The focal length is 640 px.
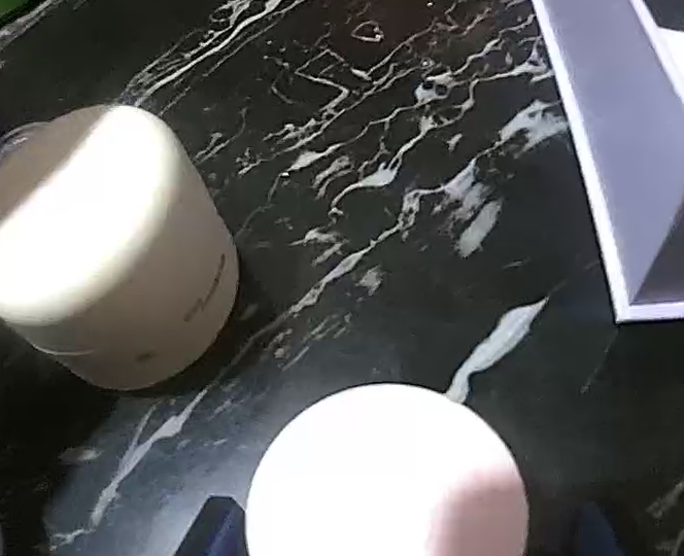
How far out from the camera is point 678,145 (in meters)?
0.097

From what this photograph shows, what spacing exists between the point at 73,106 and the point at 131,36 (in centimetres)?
3.8

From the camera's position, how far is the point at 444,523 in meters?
0.100

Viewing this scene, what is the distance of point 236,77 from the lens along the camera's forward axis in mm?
199

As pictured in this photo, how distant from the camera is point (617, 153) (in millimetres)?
134

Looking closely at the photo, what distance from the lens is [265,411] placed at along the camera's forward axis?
0.141 meters

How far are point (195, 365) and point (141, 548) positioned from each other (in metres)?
0.046

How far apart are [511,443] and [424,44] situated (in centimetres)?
12.9

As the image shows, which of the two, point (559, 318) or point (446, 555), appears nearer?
point (446, 555)

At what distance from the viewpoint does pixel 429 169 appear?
0.167 m

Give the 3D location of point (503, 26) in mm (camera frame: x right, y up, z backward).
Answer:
(51, 84, -193)

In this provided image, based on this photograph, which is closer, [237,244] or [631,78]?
[631,78]

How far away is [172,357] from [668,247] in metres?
0.108

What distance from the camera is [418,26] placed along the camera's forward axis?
0.651ft

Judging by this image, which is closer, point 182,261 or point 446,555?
point 446,555

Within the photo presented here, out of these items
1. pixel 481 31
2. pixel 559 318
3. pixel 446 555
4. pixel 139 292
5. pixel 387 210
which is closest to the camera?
pixel 446 555

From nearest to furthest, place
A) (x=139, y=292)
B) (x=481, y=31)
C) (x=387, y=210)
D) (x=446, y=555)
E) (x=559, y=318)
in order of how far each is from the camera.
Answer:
1. (x=446, y=555)
2. (x=139, y=292)
3. (x=559, y=318)
4. (x=387, y=210)
5. (x=481, y=31)

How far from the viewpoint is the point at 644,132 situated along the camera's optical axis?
0.114m

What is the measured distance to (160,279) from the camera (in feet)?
0.396

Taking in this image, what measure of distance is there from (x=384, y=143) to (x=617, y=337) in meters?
0.082

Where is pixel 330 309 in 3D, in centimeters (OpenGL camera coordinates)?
(-0.3, -0.7, -15.1)

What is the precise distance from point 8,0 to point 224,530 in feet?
0.861

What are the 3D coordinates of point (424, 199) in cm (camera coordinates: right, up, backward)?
(2.1, 2.1, -16.2)
